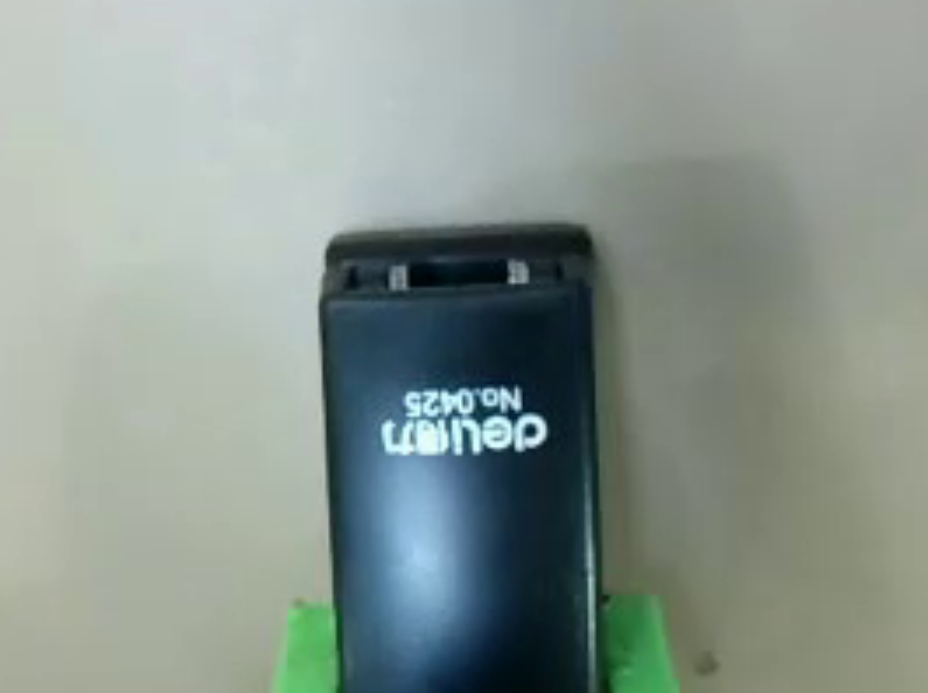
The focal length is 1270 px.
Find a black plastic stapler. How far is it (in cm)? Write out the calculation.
Position in the image: (467, 558)
Endpoints: (337, 685), (603, 678)
Apparent size = √((603 − 337)² + (685 − 678)²) = 266 px
Real size ≈ 2.7 cm
Distance = focal length × real size / apparent size = 1270 × 2.7 / 266 = 12.9 cm
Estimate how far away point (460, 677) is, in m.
0.124
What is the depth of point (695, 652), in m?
0.170
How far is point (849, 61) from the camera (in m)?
0.149
